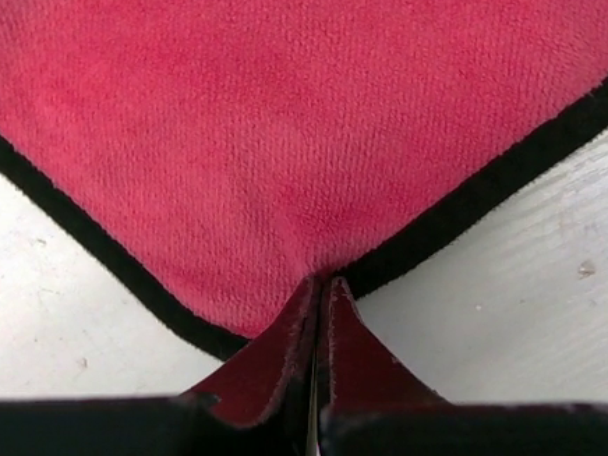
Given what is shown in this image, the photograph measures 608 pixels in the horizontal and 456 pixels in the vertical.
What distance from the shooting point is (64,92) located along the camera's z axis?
0.152 m

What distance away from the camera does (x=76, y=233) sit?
16.4cm

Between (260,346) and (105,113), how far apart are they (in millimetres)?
87

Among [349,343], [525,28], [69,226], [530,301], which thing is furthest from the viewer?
[69,226]

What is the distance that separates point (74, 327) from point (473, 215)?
12.5 centimetres

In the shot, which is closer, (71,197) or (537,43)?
(537,43)

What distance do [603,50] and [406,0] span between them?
0.048 m

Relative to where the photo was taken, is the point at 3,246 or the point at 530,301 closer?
the point at 530,301

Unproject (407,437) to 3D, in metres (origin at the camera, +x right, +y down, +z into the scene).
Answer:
(0.006, 0.012, 0.032)

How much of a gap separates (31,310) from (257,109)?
0.099 metres

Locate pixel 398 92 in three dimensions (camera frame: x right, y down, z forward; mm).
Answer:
(23, -34, 132)

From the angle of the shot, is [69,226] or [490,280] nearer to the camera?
[490,280]

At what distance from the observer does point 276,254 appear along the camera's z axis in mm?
150

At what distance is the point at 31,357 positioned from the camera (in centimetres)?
18.3

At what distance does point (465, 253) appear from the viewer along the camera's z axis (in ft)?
0.468

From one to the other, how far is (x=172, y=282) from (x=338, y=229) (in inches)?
2.03

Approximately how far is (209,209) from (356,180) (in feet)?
0.136

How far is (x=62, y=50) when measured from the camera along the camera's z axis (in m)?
0.148

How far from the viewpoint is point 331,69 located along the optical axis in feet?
0.439

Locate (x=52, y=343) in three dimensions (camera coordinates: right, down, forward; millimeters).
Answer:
(-78, 36, 180)

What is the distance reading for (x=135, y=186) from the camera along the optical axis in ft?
0.507

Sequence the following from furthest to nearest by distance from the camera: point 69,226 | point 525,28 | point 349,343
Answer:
1. point 69,226
2. point 525,28
3. point 349,343

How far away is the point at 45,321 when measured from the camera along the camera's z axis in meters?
0.178
